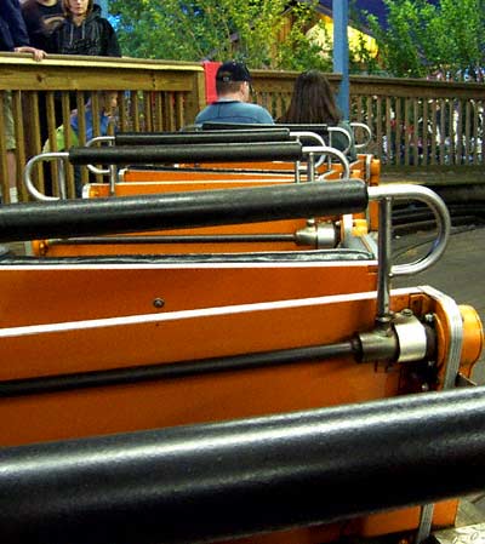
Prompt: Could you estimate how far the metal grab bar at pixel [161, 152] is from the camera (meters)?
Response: 4.32 meters

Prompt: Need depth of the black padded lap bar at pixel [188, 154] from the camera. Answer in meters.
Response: 4.31 meters

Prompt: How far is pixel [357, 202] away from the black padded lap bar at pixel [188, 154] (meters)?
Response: 1.10 meters

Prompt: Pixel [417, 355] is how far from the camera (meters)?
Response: 3.46 meters

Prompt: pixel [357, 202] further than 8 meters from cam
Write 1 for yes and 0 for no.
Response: 0

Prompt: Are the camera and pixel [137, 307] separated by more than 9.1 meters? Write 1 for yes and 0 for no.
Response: 0

